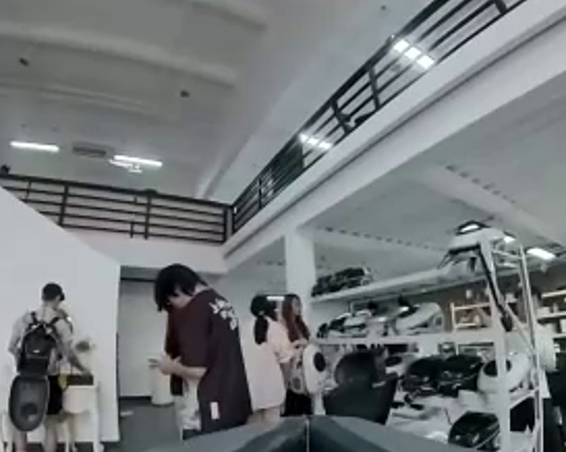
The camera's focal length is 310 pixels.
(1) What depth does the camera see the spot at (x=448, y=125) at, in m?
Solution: Approx. 1.837m.
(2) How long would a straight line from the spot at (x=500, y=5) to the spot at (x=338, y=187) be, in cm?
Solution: Approx. 193.3cm.
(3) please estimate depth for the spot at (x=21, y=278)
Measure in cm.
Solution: Approx. 274.1cm.
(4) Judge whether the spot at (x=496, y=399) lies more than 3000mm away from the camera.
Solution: No.
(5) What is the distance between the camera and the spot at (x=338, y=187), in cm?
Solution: Approx. 281.4cm.
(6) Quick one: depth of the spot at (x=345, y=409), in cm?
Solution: Approx. 116.7cm.
